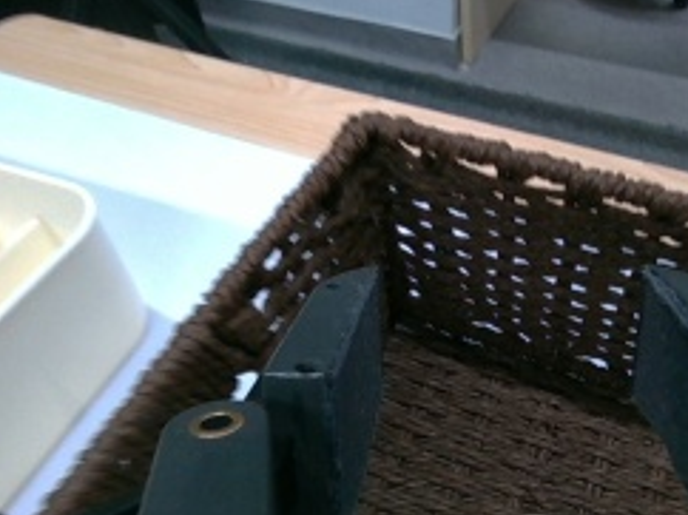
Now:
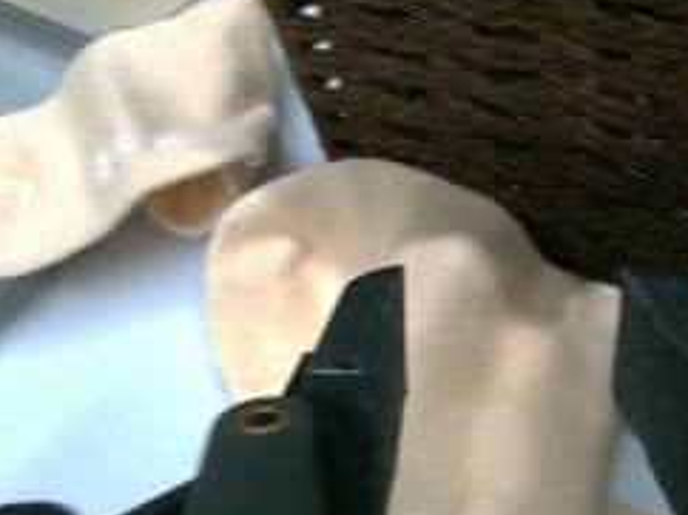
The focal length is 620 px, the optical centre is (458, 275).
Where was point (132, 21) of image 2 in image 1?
out of view
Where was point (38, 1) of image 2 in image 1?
out of view
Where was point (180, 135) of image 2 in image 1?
out of view
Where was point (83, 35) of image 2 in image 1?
out of view
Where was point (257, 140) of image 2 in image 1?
out of view
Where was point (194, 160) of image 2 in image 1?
out of view
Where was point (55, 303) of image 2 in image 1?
out of view
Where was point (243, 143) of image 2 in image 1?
out of view
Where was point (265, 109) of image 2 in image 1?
out of view
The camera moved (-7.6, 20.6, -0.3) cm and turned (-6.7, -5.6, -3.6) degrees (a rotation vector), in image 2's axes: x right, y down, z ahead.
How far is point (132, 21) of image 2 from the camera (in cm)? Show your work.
Same point in image 1: out of view, so can't triangulate
Depth ≈ 24.6 cm
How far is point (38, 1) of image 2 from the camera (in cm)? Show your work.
Same point in image 1: out of view, so can't triangulate
Depth ≈ 25.7 cm
